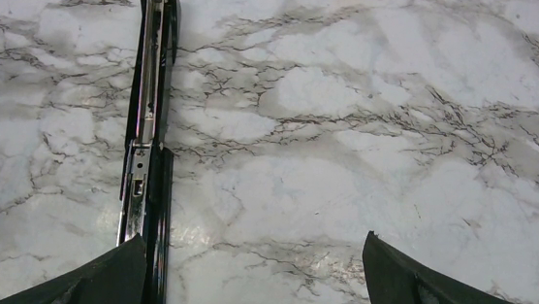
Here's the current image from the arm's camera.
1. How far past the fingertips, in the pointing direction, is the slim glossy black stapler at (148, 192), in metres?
approx. 0.088 m
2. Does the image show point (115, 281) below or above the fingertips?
below
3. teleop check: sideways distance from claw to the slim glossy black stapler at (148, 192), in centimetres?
7.4 cm to the left
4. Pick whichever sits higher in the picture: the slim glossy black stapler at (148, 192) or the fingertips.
the slim glossy black stapler at (148, 192)
